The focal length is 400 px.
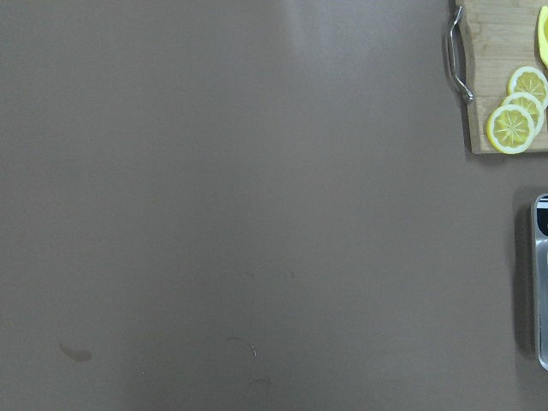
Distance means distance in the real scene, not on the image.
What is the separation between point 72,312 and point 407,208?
0.365 metres

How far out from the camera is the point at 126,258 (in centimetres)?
39.2

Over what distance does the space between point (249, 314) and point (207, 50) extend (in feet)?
0.921

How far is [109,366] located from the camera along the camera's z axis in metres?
0.382

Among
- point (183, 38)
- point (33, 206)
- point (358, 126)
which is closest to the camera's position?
point (33, 206)

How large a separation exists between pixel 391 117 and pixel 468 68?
112 mm

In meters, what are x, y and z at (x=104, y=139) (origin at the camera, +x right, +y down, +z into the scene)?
(-0.169, -0.068, 0.396)

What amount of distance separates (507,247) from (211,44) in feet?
1.352

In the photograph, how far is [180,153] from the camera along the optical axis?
40.9 centimetres

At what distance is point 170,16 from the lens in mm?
417

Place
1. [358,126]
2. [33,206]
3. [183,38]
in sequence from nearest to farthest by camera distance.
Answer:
1. [33,206]
2. [183,38]
3. [358,126]

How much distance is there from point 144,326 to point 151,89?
0.783 ft

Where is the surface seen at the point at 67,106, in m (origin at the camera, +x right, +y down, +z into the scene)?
(-0.204, -0.100, 0.392)

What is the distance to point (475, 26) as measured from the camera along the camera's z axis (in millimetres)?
467

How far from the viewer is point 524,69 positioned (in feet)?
1.546

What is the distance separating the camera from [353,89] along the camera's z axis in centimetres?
45.1

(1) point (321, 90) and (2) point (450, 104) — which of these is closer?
(1) point (321, 90)

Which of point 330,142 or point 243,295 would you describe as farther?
point 330,142

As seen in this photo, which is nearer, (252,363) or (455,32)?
(252,363)

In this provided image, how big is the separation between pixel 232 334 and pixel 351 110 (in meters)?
0.275

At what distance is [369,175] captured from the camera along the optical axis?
0.447 metres

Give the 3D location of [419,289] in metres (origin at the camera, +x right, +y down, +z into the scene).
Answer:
(0.164, 0.092, 0.449)

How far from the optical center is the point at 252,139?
1.394 feet
